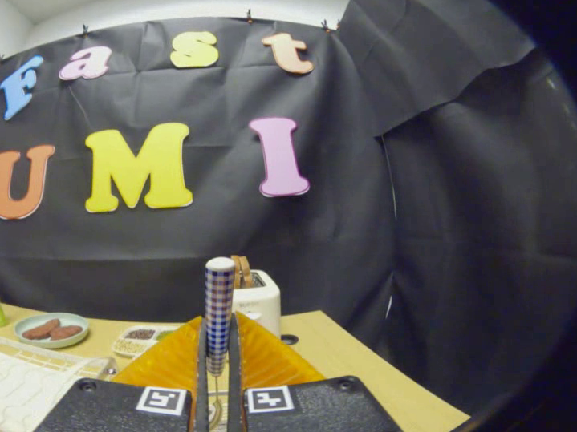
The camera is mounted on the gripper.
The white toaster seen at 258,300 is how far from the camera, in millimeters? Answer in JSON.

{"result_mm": 401}

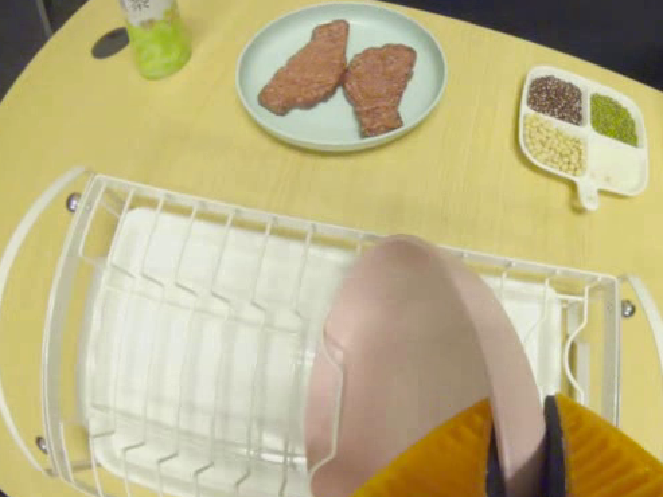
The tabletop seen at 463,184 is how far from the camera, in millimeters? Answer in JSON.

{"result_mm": 402}

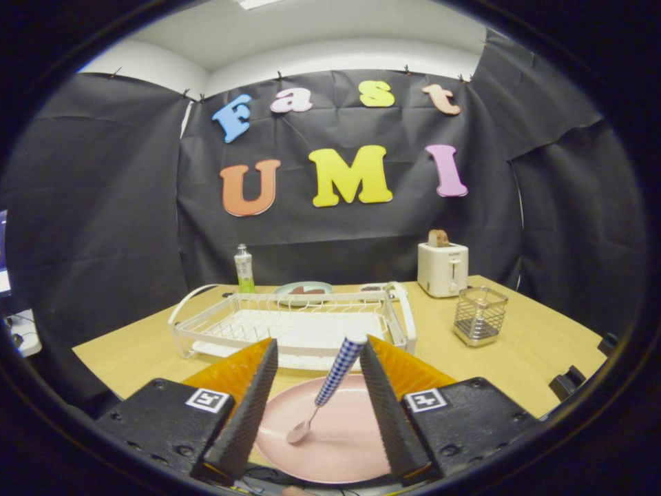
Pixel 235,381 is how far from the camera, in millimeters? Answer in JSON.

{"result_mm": 80}

